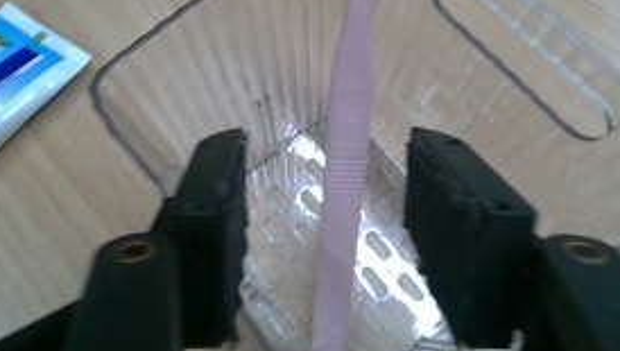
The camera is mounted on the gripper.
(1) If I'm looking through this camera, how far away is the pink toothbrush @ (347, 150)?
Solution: About 5.5 inches from the camera.
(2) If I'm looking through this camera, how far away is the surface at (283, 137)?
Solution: About 8.3 inches from the camera.
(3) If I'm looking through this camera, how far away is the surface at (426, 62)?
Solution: About 8.2 inches from the camera.
